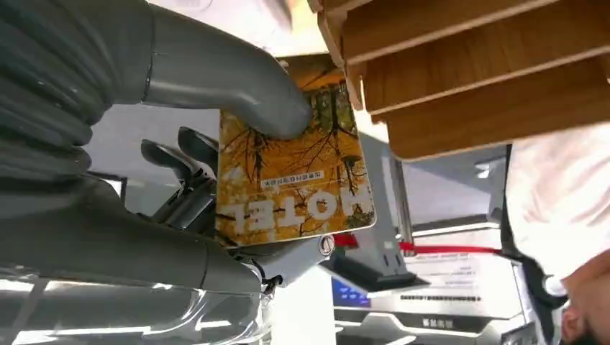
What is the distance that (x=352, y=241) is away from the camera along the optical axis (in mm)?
1377

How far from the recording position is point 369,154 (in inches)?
56.56
